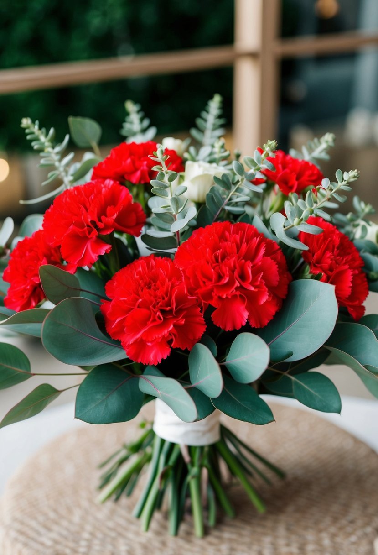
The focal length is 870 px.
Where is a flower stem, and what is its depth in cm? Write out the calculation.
Pixel: (239, 474)
Opposite edges: (218, 441), (264, 511)
Apparent size = sqrt((264 - 218)^2 + (511 - 441)^2) = 84 px
True size: about 6.7 cm
Distance = focal length * true size / apparent size = 870 * 6.7 / 84 = 69.4 cm
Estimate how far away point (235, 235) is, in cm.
54.3
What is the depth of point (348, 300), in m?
0.577
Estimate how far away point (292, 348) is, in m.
0.560
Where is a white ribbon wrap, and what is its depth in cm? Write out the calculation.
Pixel: (185, 428)
Opposite edges: (153, 420), (220, 435)
Apparent size = sqrt((220 - 153)^2 + (435 - 420)^2) = 69 px
True size: about 5.2 cm
Distance = focal length * true size / apparent size = 870 * 5.2 / 69 = 65.6 cm
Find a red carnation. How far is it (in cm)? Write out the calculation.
Pixel: (234, 274)
Opposite edges: (191, 236), (277, 310)
Apparent size = sqrt((277 - 191)^2 + (310 - 236)^2) = 113 px
True size: about 7.1 cm
Distance = focal length * true size / apparent size = 870 * 7.1 / 113 = 54.7 cm
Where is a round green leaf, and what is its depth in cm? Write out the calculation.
Pixel: (77, 335)
Opposite edges: (49, 314), (118, 359)
Apparent size = sqrt((118 - 49)^2 + (359 - 314)^2) = 82 px
True size: about 5.3 cm
Distance = focal length * true size / apparent size = 870 * 5.3 / 82 = 56.2 cm
